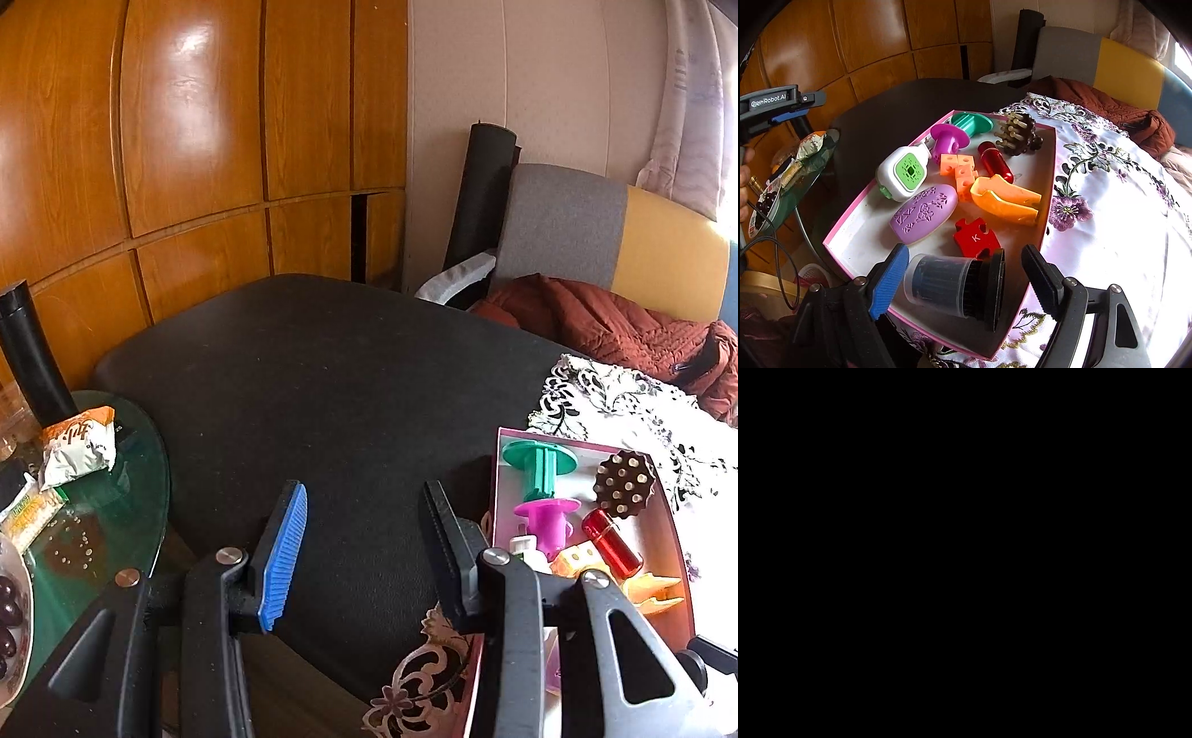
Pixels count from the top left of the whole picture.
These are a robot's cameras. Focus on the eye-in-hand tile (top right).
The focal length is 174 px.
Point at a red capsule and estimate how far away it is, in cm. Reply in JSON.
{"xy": [994, 162], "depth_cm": 19.6}
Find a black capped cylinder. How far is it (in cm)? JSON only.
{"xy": [954, 286], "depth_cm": 8.7}
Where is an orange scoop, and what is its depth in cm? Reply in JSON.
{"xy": [1005, 198], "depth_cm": 16.1}
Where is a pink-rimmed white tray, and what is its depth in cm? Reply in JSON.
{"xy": [853, 227], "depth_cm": 16.9}
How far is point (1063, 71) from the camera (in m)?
0.633
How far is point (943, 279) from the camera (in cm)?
9.3
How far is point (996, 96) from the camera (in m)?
0.407
